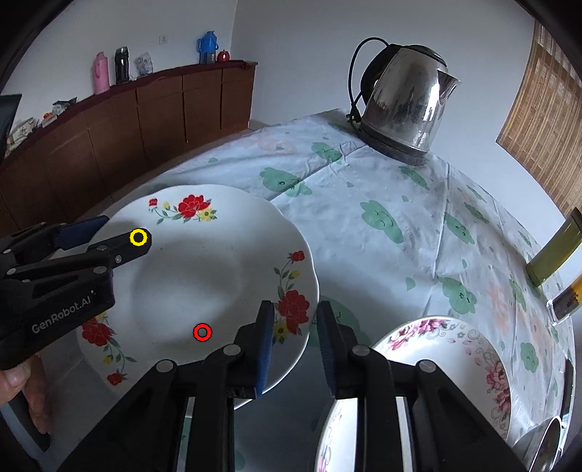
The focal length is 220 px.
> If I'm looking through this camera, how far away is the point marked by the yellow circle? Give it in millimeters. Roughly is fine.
It's roughly 129 mm from the lens.
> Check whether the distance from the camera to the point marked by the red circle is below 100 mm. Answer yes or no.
No.
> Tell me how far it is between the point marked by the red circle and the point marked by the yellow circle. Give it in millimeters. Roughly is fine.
~79 mm
